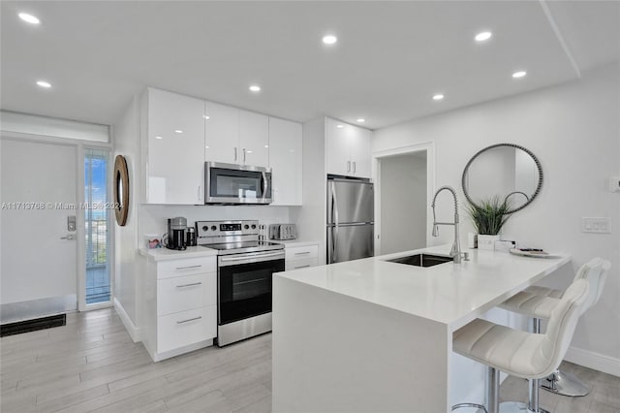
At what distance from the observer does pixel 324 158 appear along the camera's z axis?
3658 mm

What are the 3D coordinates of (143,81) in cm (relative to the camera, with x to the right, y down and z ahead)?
(-143, -107, 267)

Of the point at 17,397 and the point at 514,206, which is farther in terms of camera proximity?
the point at 514,206

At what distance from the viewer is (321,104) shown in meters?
3.24

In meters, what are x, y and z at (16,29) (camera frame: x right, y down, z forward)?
(-1.80, -1.08, 1.90)

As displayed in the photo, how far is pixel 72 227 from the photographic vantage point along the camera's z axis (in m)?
3.88

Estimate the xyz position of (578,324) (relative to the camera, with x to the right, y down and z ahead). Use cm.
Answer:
(226, 99, 261)

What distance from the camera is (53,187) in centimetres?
377

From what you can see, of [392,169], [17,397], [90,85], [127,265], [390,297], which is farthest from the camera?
[392,169]

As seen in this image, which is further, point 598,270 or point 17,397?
point 17,397

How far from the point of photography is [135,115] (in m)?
3.00

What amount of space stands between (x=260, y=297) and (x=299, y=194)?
1361 mm

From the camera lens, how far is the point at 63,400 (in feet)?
6.82

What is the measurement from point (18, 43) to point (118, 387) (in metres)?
2.45

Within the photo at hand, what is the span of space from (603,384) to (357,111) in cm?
311

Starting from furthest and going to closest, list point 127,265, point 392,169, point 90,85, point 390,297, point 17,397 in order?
point 392,169
point 127,265
point 90,85
point 17,397
point 390,297

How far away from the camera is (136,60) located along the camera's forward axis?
2.29 metres

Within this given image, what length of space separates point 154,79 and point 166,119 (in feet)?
1.20

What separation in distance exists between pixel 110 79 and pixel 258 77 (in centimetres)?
127

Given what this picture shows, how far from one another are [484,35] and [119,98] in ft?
10.6

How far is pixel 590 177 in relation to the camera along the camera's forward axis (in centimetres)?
253

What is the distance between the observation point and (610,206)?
2.45 m

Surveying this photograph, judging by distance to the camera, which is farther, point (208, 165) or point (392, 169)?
point (392, 169)
